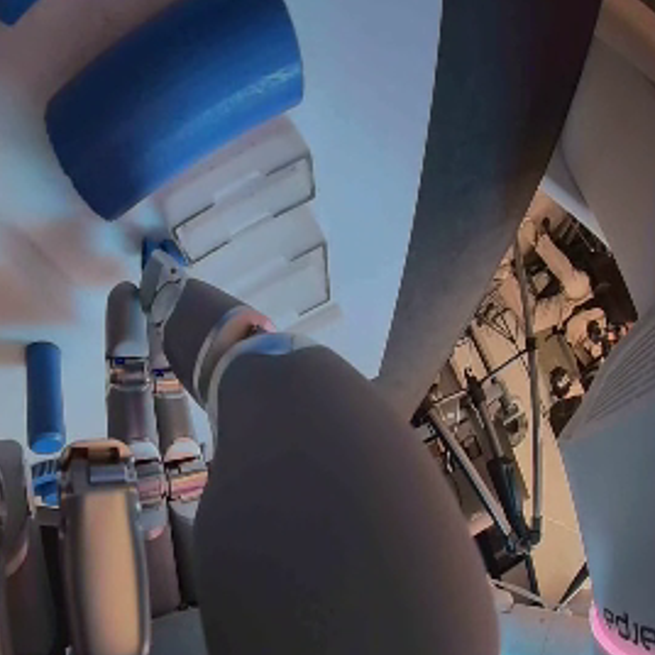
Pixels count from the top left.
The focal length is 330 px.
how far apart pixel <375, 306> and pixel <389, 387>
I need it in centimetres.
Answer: 20.2 cm.
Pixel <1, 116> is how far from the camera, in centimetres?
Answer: 5.5 cm.
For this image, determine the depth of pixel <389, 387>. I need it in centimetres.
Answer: 43.1 cm.
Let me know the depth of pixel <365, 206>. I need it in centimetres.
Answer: 16.7 cm.
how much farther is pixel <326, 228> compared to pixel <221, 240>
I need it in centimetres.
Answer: 3.9 cm.
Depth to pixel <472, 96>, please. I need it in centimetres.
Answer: 15.0 cm.
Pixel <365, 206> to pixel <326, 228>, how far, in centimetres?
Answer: 2.3 cm.
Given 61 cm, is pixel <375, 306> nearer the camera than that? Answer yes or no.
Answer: Yes.
